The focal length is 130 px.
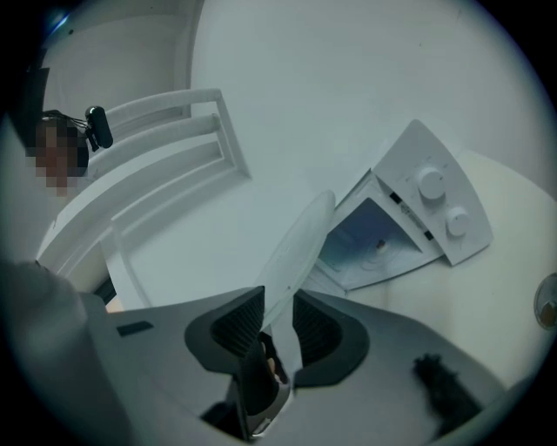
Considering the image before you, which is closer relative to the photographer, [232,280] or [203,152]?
[232,280]

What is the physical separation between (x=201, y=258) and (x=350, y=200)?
649mm

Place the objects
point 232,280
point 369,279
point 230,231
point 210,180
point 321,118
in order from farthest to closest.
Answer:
point 210,180, point 230,231, point 232,280, point 321,118, point 369,279

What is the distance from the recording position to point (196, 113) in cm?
89.3

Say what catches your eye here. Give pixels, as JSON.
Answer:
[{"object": "plate", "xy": [296, 247]}]

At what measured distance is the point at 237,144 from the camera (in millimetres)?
811

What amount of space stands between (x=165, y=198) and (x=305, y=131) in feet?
2.941

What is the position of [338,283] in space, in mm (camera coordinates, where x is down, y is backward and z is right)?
(203, -389, 192)

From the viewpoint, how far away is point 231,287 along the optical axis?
1.762 feet

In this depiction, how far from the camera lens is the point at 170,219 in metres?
0.620

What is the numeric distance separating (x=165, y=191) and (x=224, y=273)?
0.696 m

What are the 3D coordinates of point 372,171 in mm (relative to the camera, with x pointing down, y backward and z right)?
(-78, -168, 142)

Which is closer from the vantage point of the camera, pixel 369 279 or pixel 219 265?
pixel 369 279

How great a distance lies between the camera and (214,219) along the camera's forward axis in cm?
69.9

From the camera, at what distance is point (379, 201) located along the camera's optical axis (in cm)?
19.0

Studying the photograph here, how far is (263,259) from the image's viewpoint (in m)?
0.647

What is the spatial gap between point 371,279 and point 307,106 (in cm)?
65.4

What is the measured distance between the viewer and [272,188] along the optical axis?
841 mm
